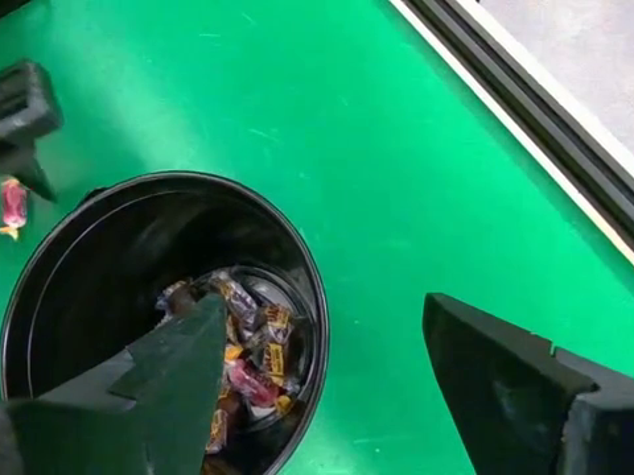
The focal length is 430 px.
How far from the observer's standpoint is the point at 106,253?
22.3 centimetres

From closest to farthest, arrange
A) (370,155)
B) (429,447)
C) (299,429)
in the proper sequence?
(299,429) → (429,447) → (370,155)

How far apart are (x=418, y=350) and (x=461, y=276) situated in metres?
0.056

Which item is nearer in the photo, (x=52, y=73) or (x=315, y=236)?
(x=315, y=236)

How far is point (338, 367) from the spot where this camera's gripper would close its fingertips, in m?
0.178

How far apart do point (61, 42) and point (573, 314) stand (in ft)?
1.553

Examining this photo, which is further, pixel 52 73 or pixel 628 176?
pixel 52 73

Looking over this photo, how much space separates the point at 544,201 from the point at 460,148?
6.5 cm

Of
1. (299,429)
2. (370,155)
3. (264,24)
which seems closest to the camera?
(299,429)

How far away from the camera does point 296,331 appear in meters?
0.256

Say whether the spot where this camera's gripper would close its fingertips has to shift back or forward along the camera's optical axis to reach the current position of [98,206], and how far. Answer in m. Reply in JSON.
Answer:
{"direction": "forward", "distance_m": 0.089}

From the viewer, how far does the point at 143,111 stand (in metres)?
0.352

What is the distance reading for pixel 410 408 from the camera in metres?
0.263

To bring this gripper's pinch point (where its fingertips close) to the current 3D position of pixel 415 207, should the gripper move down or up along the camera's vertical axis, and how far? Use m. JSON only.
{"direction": "up", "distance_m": 0.039}

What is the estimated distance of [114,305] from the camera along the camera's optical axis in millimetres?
247

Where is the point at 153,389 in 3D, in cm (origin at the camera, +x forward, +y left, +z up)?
(6.1, 2.4, -2.2)

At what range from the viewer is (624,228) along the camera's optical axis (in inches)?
10.90

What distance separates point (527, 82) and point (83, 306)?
12.56 inches

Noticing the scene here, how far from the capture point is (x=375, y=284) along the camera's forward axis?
28.8 centimetres

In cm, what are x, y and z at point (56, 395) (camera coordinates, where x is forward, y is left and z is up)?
(5.9, 3.7, -2.2)

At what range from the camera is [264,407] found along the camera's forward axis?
0.819ft

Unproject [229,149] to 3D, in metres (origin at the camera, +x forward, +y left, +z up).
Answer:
(0.332, 0.069, 0.069)

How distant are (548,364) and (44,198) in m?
0.376

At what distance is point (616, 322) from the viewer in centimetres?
26.5

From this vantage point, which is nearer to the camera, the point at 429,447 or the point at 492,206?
the point at 429,447

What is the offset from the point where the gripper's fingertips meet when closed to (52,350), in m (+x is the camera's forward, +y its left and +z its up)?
(0.094, 0.135, -0.037)

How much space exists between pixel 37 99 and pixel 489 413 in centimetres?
28.6
